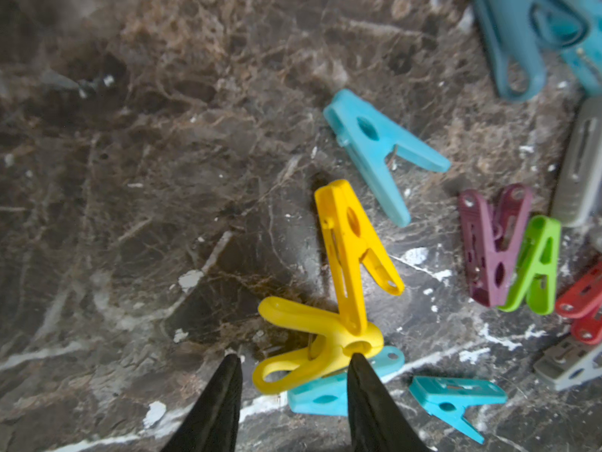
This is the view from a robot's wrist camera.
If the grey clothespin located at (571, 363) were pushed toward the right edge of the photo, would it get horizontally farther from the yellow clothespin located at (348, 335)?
Yes
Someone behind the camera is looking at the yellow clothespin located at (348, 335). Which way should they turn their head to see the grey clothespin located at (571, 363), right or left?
Right
